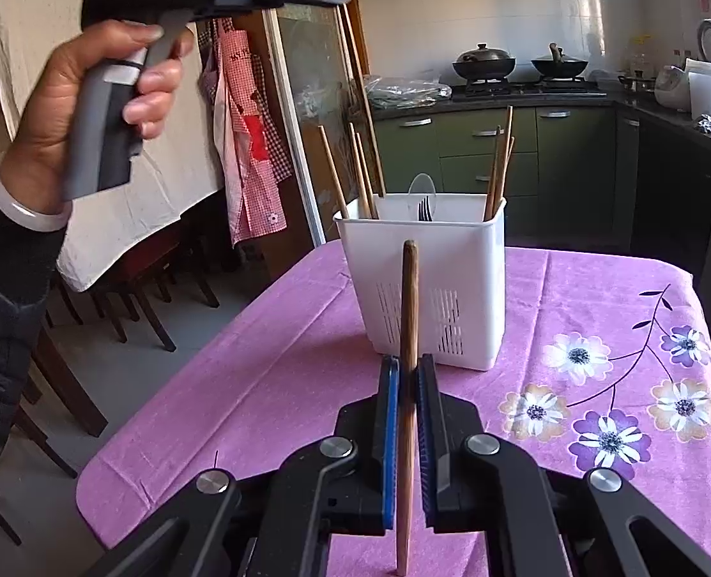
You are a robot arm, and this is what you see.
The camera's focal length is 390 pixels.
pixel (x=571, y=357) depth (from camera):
34 cm
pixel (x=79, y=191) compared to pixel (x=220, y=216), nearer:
Pixel (x=79, y=191)
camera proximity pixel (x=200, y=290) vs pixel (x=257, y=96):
Pixel (x=257, y=96)
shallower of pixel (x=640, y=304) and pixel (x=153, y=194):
Pixel (x=640, y=304)
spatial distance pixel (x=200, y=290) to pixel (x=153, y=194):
133 cm
